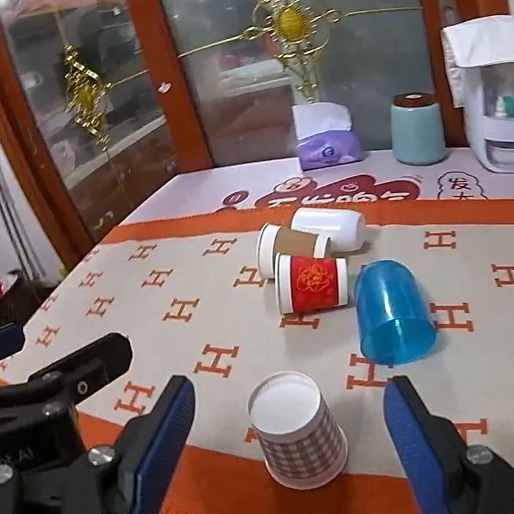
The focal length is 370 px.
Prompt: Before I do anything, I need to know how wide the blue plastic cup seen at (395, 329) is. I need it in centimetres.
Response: 6.7 centimetres, roughly.

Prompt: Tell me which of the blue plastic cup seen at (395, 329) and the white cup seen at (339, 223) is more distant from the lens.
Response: My answer is the white cup.

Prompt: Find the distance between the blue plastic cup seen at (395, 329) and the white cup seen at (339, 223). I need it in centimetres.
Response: I'd say 19.1 centimetres.

